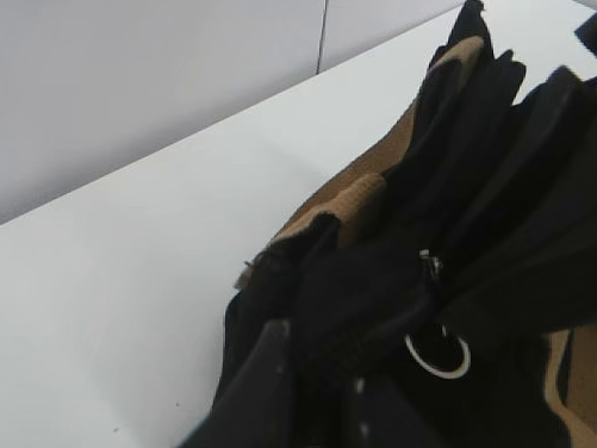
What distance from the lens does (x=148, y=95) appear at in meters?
0.439

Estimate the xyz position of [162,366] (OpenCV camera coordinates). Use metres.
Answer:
(-0.070, 0.073, 0.304)

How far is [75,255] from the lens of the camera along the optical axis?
34.4 cm

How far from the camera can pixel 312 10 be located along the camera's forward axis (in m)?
0.505

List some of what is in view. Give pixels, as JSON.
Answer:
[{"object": "silver ring", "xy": [436, 354]}, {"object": "small metal slider", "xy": [431, 265]}]

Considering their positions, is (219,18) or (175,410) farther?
(219,18)

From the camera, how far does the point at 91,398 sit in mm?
285

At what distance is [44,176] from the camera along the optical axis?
414 millimetres

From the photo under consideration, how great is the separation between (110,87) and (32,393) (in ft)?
0.722

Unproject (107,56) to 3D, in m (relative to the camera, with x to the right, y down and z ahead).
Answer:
(-0.129, -0.113, 0.397)

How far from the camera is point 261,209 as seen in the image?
0.390 meters

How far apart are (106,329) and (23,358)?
0.134 feet

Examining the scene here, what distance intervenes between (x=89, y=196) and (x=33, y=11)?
11.4cm

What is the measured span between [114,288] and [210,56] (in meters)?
0.213

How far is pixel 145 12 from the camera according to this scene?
397 millimetres

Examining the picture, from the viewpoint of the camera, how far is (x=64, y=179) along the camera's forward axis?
1.399 feet

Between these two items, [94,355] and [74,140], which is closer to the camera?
[94,355]
